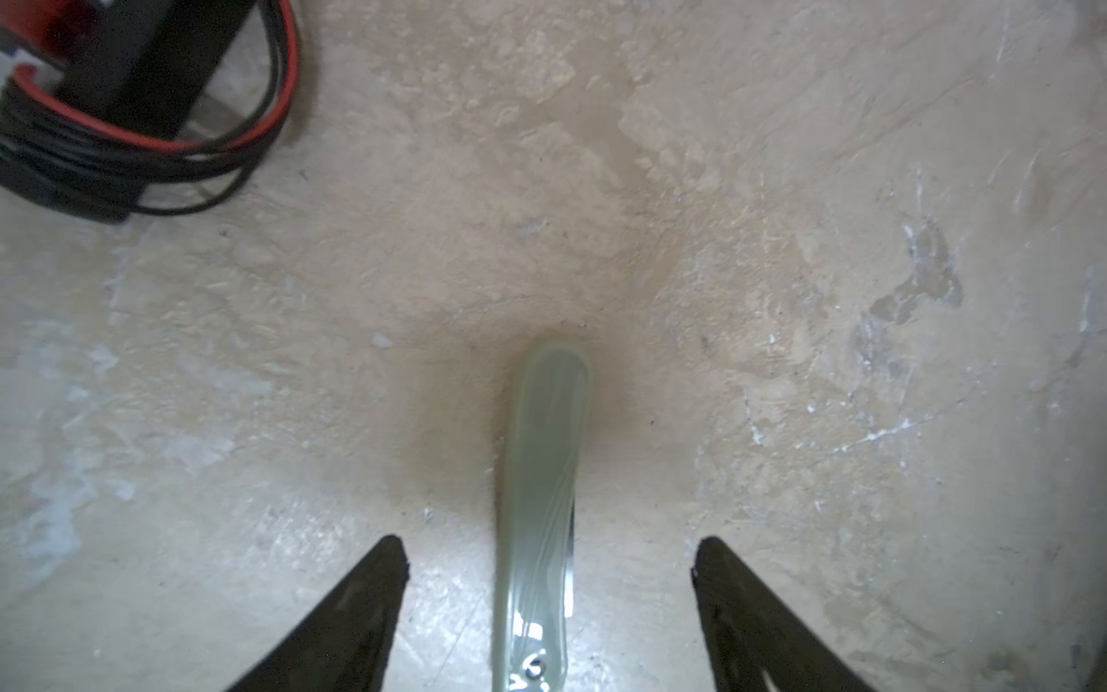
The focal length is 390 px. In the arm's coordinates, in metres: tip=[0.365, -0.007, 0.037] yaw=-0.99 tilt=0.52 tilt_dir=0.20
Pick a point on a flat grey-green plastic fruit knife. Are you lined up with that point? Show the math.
Flat grey-green plastic fruit knife: pixel (543, 457)
Spot straight below the gripper: (535, 519)
Gap right in the picture ≈ 0.002 m
Gap up in the picture ≈ 0.018 m
Picture right, in the arm's axes = (cos(yaw), sin(yaw)) = (cos(-0.99), sin(-0.99)) = (0.549, -0.836)
Picture up, in the arm's axes = (-sin(yaw), cos(yaw)) = (0.836, 0.549)
Move = gap right × picture right + gap up × picture up = 0.002 × (0.549, -0.836) + 0.018 × (0.836, 0.549) = (0.016, 0.008) m
Target = tip + move = (0.365, -0.007) + (0.016, 0.008) = (0.381, 0.001) m
Length of the move = √(0.016² + 0.008²) = 0.018 m
Lined up (within 0.02 m)? 0.018 < 0.02, so yes
